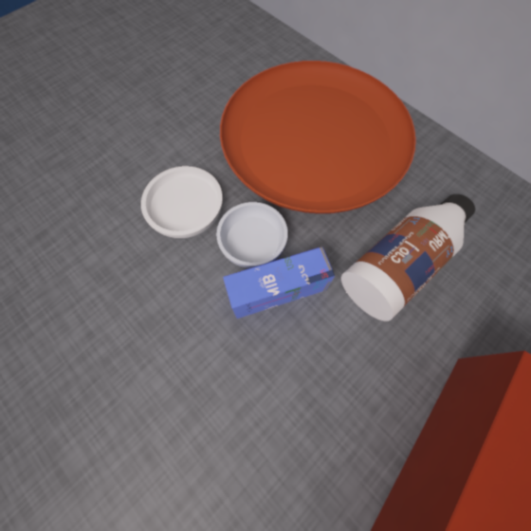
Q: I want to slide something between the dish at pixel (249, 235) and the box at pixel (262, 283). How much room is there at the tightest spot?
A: Around 0.01 m
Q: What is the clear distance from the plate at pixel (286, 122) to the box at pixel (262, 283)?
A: Around 0.05 m
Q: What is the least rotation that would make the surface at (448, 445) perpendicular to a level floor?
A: Around 0°
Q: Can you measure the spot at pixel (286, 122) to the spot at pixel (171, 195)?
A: Around 0.17 m
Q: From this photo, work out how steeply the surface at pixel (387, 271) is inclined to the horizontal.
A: Around 6°
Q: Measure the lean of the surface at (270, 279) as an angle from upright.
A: Around 90°
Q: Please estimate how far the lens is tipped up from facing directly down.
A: Around 21°
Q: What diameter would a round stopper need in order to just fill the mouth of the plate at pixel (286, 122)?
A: Around 0.22 m
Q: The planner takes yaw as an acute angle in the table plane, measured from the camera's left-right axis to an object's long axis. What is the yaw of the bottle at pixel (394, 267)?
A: Around 42°
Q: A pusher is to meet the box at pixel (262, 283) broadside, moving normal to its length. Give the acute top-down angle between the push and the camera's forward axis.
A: Around 18°
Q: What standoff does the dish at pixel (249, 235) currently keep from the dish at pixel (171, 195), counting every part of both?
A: Around 0.01 m
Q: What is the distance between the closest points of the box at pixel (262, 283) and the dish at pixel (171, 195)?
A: Around 0.07 m
